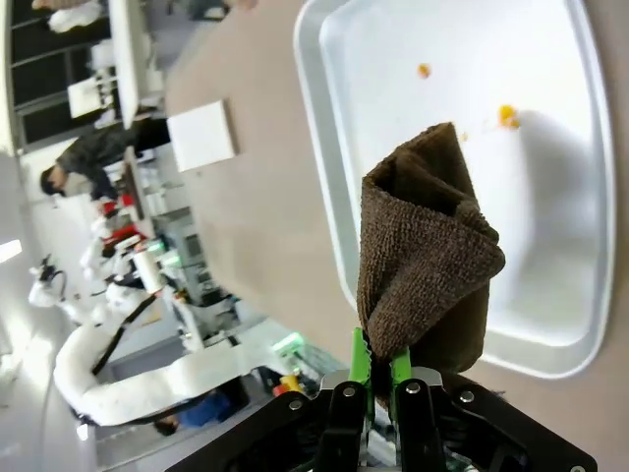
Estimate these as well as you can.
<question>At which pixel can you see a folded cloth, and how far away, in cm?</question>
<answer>(428, 266), 11 cm</answer>
